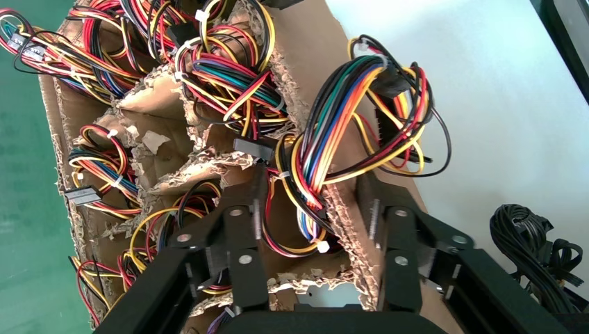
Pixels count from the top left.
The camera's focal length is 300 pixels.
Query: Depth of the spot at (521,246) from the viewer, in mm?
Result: Approximately 243 millimetres.
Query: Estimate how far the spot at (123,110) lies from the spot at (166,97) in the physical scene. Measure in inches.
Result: Roughly 1.7 inches.
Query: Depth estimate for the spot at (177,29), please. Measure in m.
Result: About 0.207 metres.
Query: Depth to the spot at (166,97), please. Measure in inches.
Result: Maybe 10.5 inches.
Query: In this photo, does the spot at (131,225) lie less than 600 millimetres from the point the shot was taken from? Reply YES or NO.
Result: YES
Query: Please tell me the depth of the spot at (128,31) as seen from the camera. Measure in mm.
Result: 255 millimetres from the camera.
